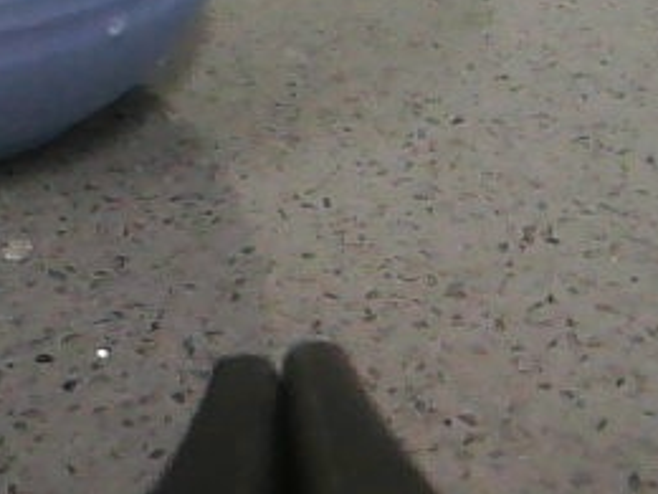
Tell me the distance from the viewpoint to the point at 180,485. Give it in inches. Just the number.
3.6
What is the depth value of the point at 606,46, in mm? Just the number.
317
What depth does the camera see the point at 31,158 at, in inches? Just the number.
10.6
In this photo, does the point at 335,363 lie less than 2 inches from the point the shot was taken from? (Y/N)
N.
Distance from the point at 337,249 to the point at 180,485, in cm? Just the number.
15.5
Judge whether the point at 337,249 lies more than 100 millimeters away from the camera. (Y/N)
Y.
